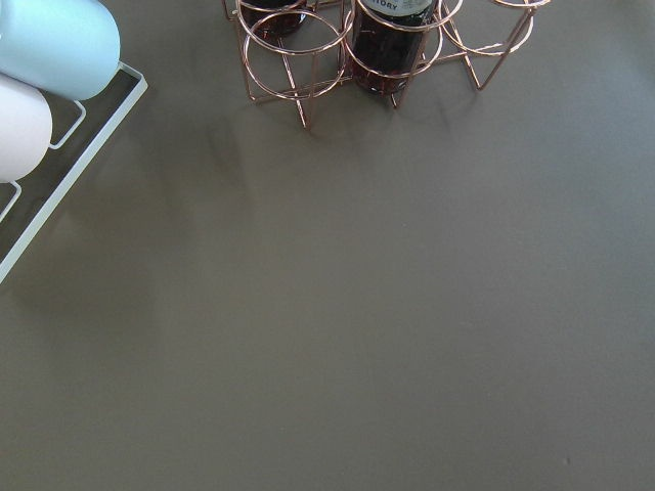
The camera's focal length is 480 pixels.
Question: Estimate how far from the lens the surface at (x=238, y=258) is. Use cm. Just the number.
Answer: 41.3

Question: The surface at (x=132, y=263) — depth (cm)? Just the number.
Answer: 40.5

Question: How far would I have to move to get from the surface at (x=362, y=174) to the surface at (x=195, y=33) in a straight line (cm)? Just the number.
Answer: 21.6

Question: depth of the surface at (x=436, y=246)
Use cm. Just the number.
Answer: 42.9

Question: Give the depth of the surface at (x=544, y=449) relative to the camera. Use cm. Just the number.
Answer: 39.3

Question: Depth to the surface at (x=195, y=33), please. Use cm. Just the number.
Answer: 46.4

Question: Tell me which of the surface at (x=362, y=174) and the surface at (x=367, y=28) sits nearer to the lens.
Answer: surface at (x=367, y=28)

